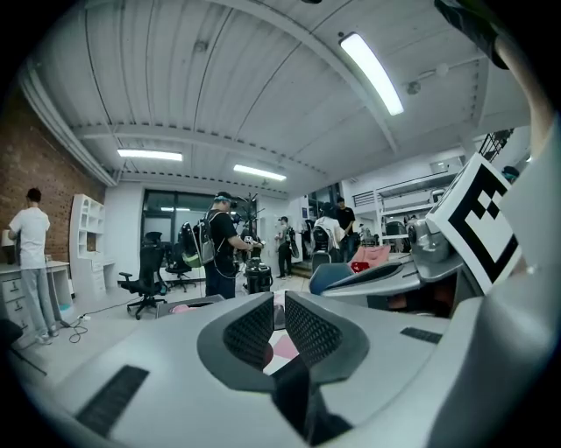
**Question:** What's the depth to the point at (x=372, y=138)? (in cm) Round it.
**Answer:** Approx. 195 centimeters.

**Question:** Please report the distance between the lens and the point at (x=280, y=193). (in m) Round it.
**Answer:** Approx. 4.65 meters.

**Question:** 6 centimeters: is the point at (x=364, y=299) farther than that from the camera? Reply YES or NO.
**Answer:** YES.

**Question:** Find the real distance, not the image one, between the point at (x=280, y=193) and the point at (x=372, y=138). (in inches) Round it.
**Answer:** Approx. 127 inches.

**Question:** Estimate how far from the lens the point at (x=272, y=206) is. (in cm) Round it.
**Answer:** Approx. 458 centimeters.

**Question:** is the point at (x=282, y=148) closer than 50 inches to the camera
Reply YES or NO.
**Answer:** NO.

